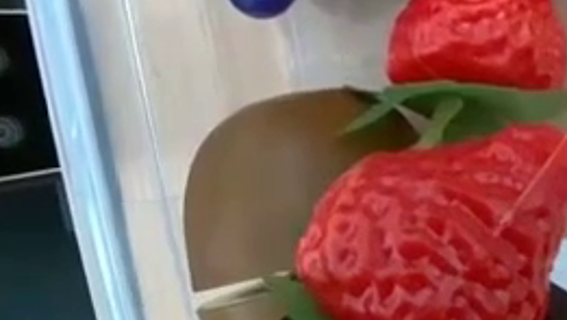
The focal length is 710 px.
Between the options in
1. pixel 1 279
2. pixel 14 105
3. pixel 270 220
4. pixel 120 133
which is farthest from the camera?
pixel 1 279

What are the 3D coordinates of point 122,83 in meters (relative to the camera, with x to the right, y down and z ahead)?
(-0.043, -0.021, 0.200)

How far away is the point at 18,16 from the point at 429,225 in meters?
0.14

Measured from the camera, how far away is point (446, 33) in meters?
0.11

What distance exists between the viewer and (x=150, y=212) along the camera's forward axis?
202mm

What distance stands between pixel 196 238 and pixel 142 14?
8.3 centimetres

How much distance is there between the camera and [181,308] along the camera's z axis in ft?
0.66

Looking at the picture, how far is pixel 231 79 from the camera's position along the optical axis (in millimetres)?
179

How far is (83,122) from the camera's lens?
0.20 meters

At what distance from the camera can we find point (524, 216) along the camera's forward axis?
0.08 meters

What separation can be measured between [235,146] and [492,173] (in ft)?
0.19

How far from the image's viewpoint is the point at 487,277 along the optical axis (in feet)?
0.26

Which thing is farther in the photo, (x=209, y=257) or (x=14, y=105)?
(x=14, y=105)

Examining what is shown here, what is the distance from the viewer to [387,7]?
0.499 ft

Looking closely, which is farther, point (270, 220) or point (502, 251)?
point (270, 220)

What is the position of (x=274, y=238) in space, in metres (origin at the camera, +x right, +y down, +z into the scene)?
(-0.001, 0.013, 0.122)
